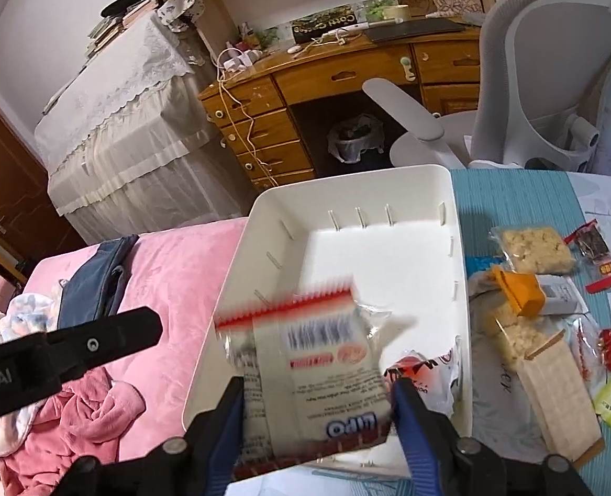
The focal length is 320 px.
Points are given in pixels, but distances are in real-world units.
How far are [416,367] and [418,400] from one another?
0.488 ft

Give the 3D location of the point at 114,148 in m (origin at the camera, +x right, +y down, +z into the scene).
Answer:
(-0.941, -0.531, 1.337)

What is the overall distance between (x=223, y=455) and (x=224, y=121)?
1.35 meters

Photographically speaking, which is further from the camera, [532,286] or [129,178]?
[129,178]

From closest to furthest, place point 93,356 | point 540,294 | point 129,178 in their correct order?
point 93,356, point 540,294, point 129,178

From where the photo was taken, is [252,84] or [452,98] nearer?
[452,98]

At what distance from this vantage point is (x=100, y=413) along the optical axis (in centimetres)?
51.8

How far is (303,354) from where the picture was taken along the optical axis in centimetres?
11.3

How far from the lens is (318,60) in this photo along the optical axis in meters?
0.97

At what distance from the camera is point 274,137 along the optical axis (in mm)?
1273

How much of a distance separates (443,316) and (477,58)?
0.93 metres

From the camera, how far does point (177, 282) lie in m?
0.73

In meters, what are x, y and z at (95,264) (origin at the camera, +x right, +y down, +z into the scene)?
(-0.681, 0.025, 0.879)

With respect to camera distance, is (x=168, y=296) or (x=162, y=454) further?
(x=168, y=296)

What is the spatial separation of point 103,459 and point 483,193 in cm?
85.6

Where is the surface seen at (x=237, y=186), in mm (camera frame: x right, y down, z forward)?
(-331, -309, 1541)

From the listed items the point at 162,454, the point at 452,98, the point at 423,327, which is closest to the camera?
the point at 162,454

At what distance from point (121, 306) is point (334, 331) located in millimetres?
858

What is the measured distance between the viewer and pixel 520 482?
0.163ft

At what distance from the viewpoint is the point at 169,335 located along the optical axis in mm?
644

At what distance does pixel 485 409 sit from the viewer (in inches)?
9.19

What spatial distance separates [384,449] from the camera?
9.33 inches

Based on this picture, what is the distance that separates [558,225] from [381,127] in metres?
1.27
